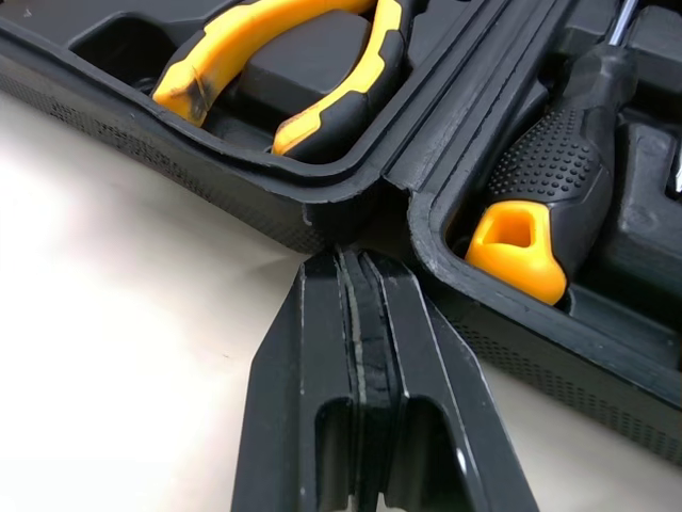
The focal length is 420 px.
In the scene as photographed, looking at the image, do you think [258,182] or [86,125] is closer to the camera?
[258,182]

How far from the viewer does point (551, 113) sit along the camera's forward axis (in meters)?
0.11

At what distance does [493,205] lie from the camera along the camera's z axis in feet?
0.29

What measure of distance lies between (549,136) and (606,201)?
0.067 ft

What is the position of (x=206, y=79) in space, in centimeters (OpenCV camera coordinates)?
(-3.4, -4.4, 10.3)

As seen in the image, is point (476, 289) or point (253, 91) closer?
point (476, 289)

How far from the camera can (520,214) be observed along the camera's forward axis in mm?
84

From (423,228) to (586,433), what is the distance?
6.0cm

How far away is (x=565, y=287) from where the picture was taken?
79 millimetres

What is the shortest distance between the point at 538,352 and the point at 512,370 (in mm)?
17

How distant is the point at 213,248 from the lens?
0.361ft

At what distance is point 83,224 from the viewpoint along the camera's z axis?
0.371 ft

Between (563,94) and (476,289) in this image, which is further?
(563,94)

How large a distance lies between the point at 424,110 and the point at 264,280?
0.06 metres

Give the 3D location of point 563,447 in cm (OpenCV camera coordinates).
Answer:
(4.8, 4.1, 8.9)

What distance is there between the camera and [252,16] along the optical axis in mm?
108

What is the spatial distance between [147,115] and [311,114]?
0.03m

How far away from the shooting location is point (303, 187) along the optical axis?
7.9 centimetres

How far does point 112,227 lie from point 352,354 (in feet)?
0.28

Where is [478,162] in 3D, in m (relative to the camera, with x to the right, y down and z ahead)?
(0.029, -0.020, 0.090)

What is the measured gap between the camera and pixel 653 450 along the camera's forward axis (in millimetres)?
84
